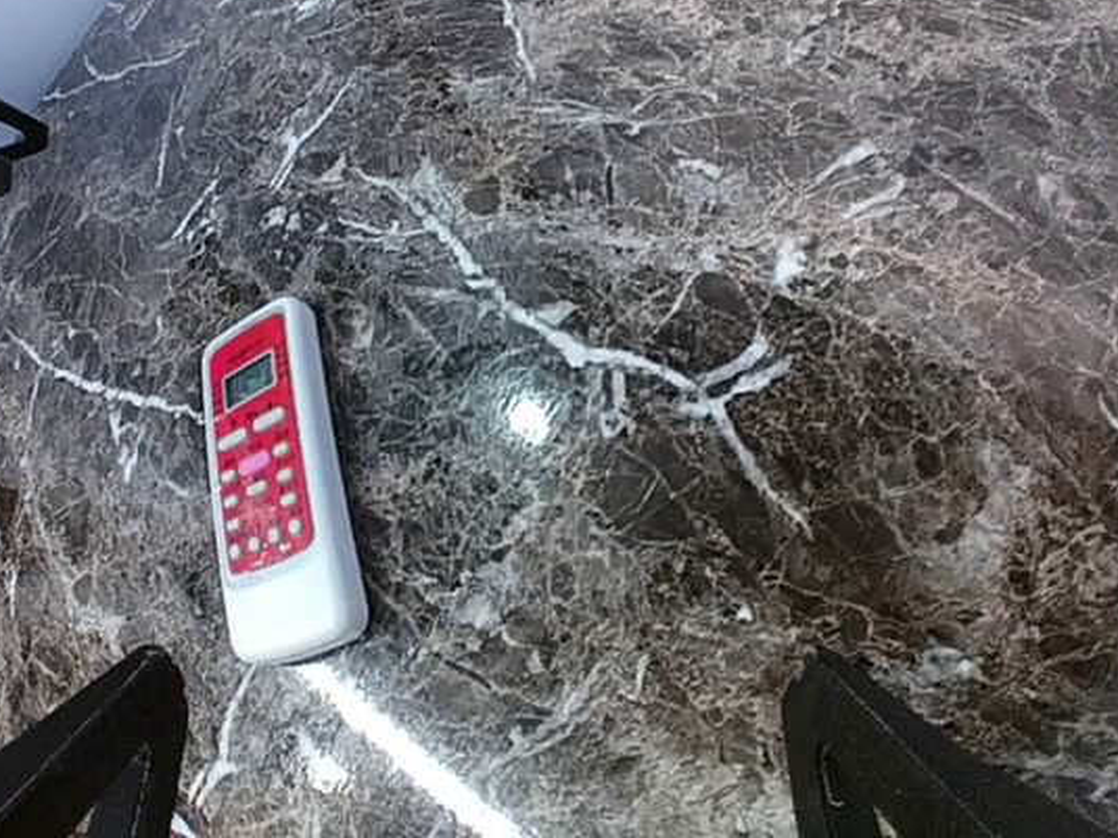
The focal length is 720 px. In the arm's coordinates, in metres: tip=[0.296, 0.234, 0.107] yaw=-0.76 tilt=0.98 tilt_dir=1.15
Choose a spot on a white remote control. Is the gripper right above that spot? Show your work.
White remote control: at (293, 596)
Spot straight below the gripper: (653, 678)
Gap right in the picture ≈ -0.110 m
Gap up in the picture ≈ 0.025 m
Picture right, in the arm's axes = (cos(yaw), sin(yaw)) = (cos(-0.76), sin(-0.76)) = (0.725, -0.689)
Picture up, in the arm's axes = (-sin(yaw), cos(yaw)) = (0.689, 0.725)
Move = gap right × picture right + gap up × picture up = -0.110 × (0.725, -0.689) + 0.025 × (0.689, 0.725) = (-0.063, 0.094) m
New position = tip + move = (0.296, 0.234) + (-0.063, 0.094) = (0.233, 0.328) m
Length of the move = √((-0.063)² + 0.094²) = 0.113 m
Lined up (within 0.02 m)? 0.113 ≥ 0.02, so no
